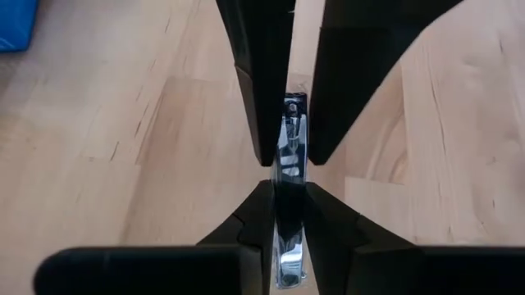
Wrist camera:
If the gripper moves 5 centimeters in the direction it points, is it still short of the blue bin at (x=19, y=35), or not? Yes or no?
yes

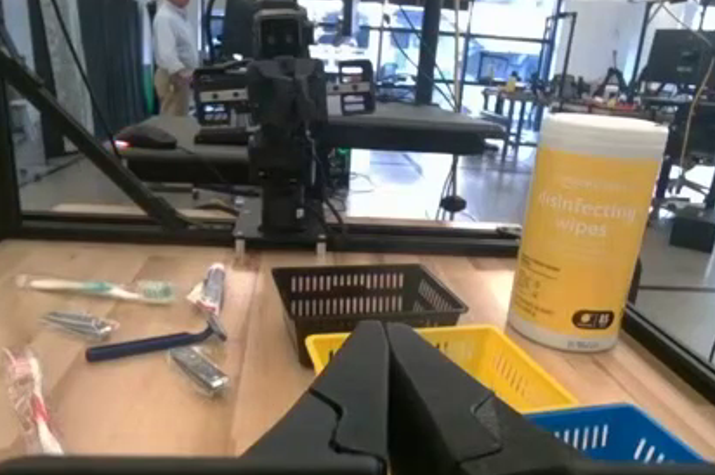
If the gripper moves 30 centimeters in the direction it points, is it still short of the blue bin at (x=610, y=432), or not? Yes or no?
no

